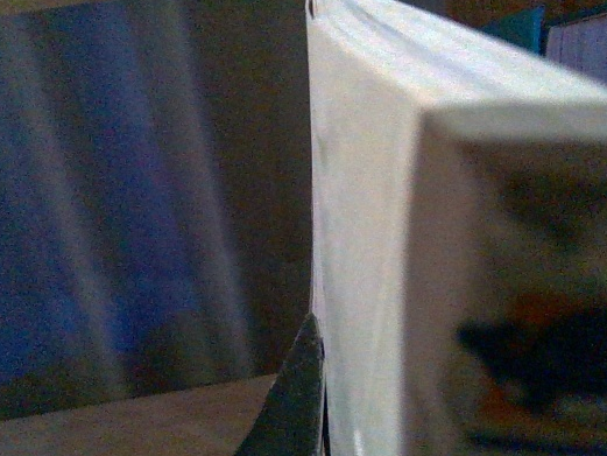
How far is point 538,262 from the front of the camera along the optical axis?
0.073m

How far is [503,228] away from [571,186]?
0.047 ft

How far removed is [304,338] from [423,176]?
36 millimetres

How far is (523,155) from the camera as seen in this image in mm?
79

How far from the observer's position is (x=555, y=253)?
73 millimetres

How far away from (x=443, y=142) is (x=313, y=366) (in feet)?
0.146

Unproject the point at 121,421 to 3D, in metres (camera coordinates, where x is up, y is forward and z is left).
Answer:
(-0.175, 0.413, 0.164)

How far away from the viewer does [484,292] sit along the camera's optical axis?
73 millimetres

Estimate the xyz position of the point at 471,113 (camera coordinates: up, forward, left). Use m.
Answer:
(0.022, 0.088, -0.032)

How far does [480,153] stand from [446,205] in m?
0.011

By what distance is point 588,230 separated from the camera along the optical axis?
74mm

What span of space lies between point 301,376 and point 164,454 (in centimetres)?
33.6

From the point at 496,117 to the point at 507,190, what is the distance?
2.2 cm

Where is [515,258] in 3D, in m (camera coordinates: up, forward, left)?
(-0.005, 0.073, -0.033)

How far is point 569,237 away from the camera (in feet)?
0.242

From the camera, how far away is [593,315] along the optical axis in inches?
2.91

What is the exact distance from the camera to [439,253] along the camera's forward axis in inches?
3.06

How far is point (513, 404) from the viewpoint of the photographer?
0.238 feet
